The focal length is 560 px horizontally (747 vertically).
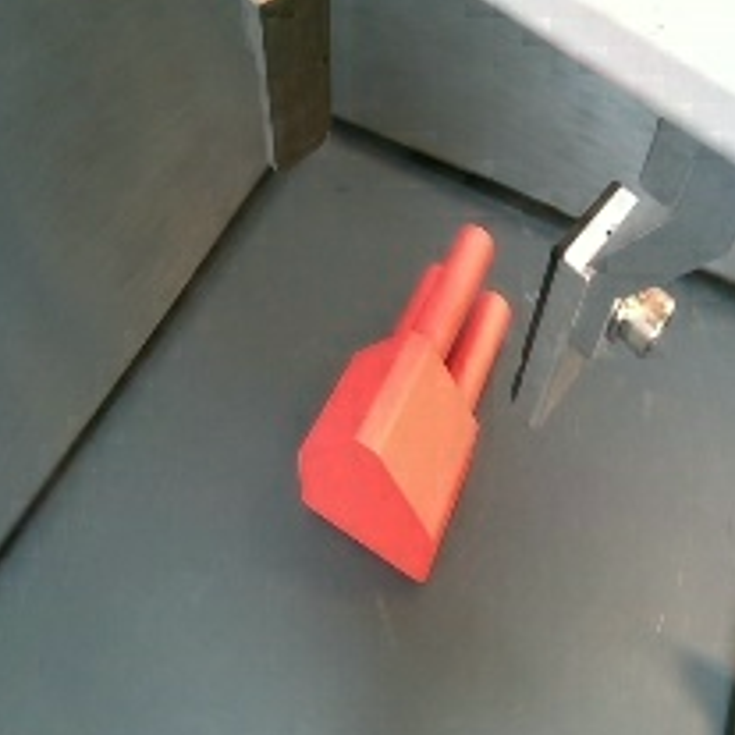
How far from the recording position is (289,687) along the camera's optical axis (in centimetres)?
19.0

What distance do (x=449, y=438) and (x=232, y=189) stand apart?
15.7cm

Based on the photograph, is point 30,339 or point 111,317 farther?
point 111,317

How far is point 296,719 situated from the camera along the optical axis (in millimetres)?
186

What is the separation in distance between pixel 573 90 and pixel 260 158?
162mm

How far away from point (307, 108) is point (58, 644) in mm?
164

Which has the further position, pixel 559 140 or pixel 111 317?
pixel 559 140

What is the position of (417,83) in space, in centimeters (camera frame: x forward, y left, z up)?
(30.0, -2.7, 11.6)

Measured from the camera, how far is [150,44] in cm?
25.5

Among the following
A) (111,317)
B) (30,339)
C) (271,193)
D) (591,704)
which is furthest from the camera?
(271,193)

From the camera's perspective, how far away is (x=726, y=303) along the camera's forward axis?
265mm

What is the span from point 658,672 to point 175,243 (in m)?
0.236

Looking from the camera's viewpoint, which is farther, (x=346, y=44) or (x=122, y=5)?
(x=346, y=44)

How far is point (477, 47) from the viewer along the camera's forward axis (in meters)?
0.288

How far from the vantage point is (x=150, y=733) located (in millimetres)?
184

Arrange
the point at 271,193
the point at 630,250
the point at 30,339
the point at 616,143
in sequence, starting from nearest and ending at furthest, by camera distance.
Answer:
the point at 630,250
the point at 30,339
the point at 616,143
the point at 271,193

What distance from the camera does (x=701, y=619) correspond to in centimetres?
19.9

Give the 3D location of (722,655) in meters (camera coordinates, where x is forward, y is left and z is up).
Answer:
(0.194, -0.125, -0.076)

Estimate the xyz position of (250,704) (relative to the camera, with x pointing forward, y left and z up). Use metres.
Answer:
(0.188, 0.040, -0.086)

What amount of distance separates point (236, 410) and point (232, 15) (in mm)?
158

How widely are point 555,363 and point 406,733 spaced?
0.113 meters

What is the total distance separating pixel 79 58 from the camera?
233 millimetres

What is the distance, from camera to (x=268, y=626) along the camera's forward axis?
199 mm
